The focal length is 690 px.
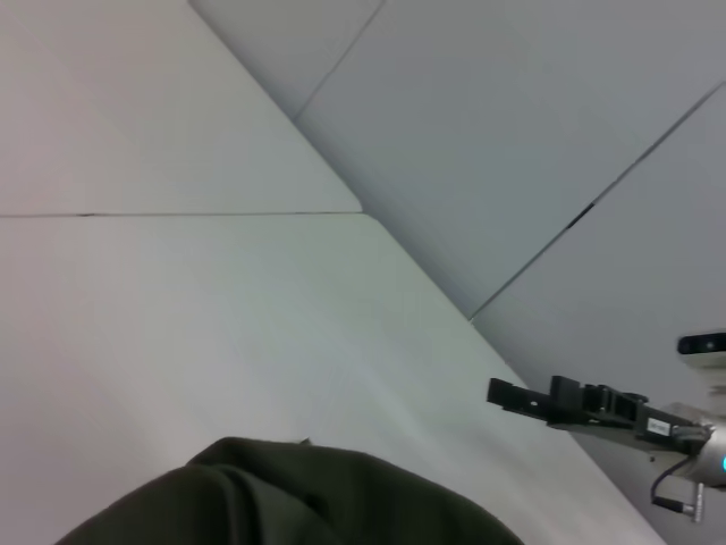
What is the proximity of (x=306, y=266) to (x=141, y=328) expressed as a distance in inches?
10.05

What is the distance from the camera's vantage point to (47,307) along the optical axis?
0.43 m

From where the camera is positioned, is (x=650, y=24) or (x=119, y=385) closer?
(x=119, y=385)

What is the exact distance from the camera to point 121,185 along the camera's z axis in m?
0.59

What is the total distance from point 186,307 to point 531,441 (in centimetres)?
42.7

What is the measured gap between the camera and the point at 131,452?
396 mm

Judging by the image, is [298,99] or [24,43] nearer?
[24,43]

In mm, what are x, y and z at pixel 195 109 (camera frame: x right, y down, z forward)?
(-187, -197, 811)

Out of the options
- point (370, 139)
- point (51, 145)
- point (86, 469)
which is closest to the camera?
point (86, 469)

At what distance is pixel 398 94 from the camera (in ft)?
3.13

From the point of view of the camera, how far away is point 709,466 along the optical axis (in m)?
0.50

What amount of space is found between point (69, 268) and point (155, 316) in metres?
0.07

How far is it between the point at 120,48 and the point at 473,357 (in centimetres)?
54.3

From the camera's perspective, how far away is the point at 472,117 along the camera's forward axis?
910 mm

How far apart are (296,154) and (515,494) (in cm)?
50.7

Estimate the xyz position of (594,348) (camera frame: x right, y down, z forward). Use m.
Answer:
(0.303, 0.089, 0.882)

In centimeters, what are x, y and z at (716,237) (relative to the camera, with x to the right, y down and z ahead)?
(41.3, -4.6, 79.9)

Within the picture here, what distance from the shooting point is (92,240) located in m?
0.51

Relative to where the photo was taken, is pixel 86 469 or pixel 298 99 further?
pixel 298 99

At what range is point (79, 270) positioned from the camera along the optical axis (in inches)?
18.88

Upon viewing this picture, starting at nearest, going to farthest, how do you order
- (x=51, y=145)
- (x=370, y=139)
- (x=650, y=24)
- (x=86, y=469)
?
(x=86, y=469) → (x=51, y=145) → (x=650, y=24) → (x=370, y=139)

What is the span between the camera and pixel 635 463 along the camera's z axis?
876mm

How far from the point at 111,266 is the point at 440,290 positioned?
54.8 cm
